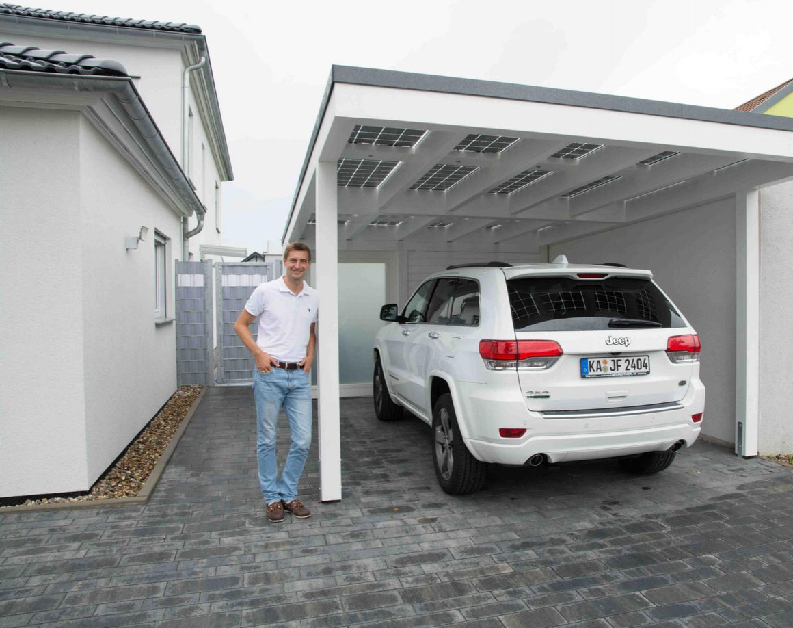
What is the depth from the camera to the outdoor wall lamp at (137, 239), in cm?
575.0
